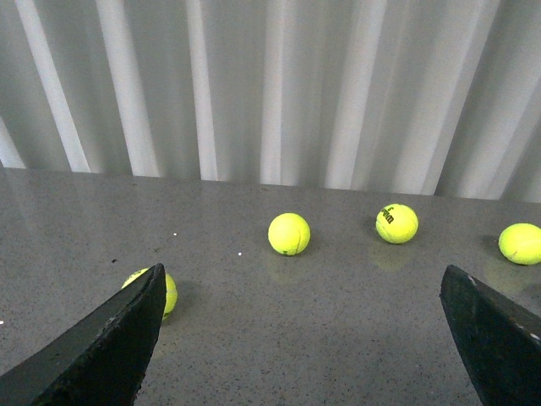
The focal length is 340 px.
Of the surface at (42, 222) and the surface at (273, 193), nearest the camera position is the surface at (42, 222).
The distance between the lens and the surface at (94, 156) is 30.2 inches.
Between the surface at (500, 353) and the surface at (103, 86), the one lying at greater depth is the surface at (103, 86).
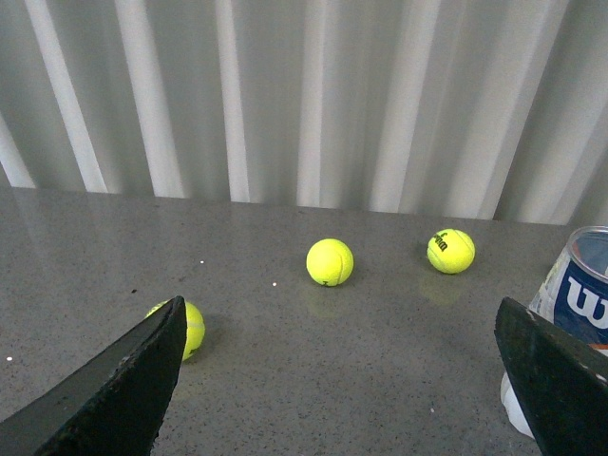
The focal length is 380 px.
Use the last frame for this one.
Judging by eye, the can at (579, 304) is 11.3 inches from the camera.
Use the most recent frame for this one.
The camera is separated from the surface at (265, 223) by 27.9 inches.
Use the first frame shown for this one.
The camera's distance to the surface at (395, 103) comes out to 26.6 inches.
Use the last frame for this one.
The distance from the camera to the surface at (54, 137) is 29.7 inches.
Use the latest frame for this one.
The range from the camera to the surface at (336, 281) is 21.2 inches.
